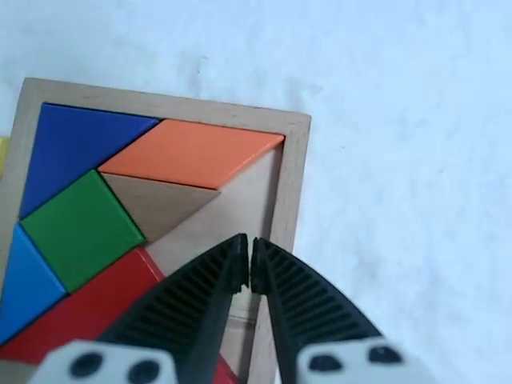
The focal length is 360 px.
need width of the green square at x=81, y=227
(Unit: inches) 1.5 in
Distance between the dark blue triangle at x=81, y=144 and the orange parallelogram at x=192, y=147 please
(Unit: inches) 1.8 in
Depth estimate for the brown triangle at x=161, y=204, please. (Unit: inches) 5.9 in
